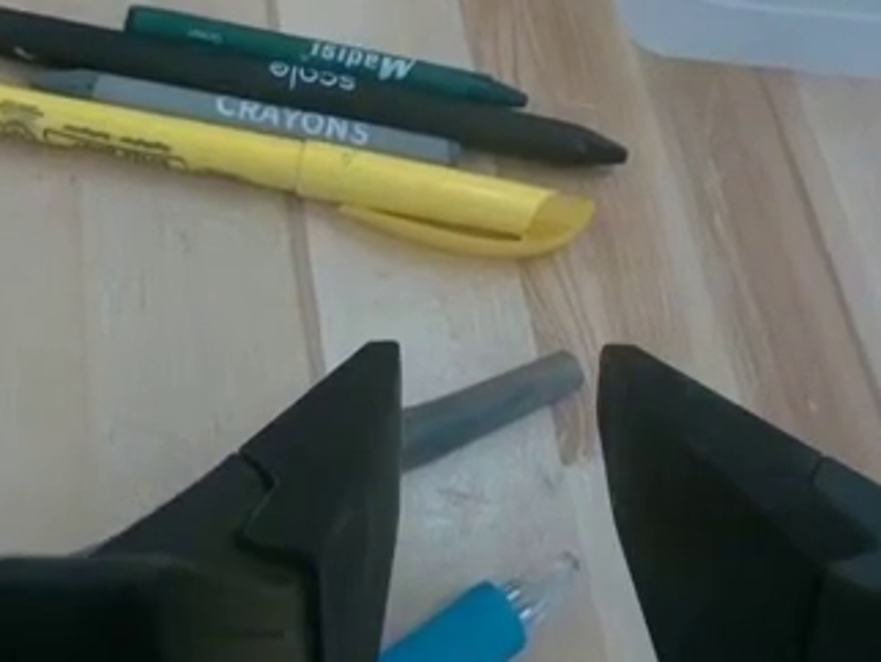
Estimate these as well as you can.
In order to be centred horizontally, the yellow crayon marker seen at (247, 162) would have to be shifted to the right.
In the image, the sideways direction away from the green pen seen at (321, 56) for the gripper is right.
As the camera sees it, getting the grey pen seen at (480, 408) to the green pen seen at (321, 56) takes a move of 0.033 meters to the left, 0.072 meters up and 0.018 meters forward.
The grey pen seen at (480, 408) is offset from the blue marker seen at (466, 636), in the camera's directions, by 0.004 meters to the right, 0.034 meters up and 0.023 meters forward.
